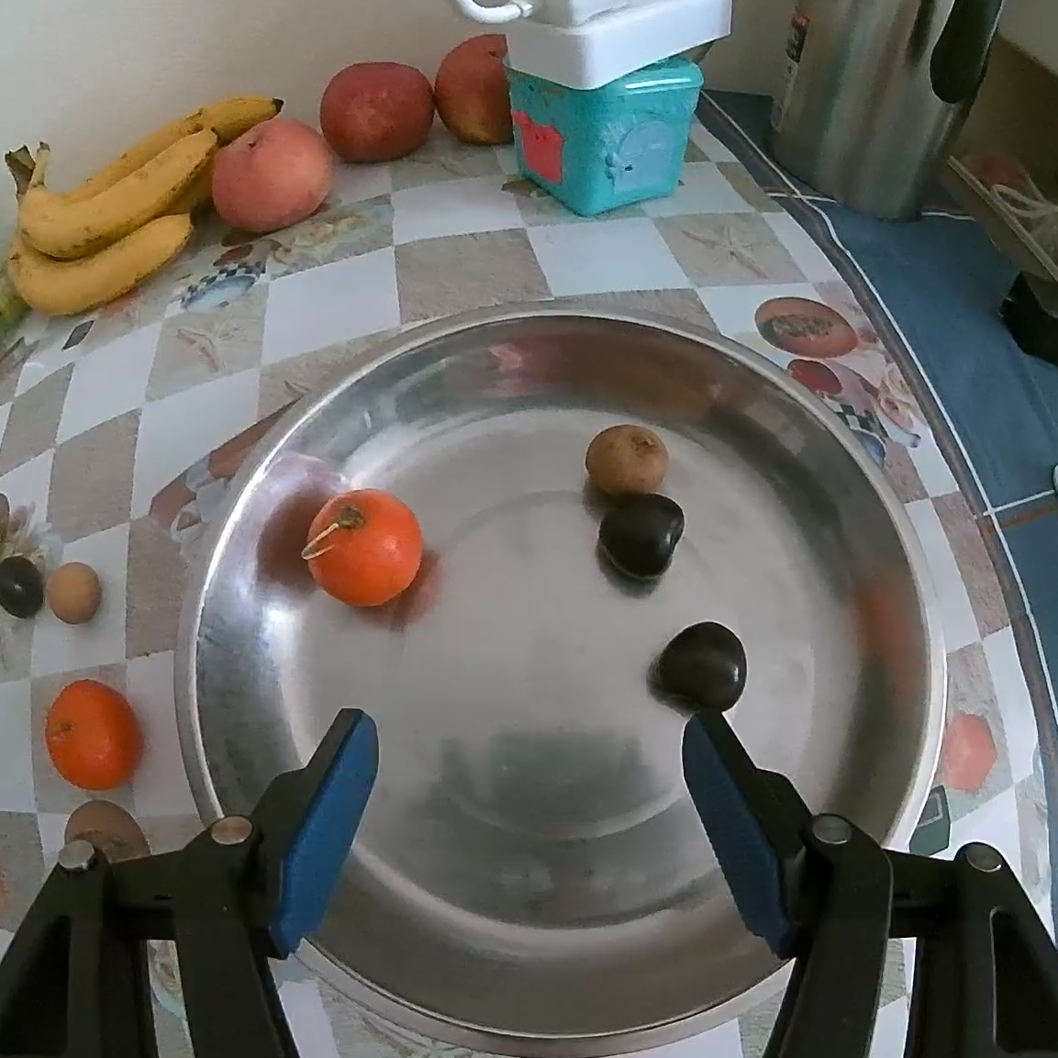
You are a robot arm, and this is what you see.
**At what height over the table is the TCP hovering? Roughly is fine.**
~0.04 meters.

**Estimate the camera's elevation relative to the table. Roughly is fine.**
~0.18 meters.

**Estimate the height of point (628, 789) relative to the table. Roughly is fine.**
~0.00 meters.

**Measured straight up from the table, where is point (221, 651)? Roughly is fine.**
~0.02 meters.

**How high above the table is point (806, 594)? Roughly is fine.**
~0.00 meters.

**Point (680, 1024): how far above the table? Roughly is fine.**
~0.03 meters.

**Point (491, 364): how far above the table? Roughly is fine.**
~0.02 meters.

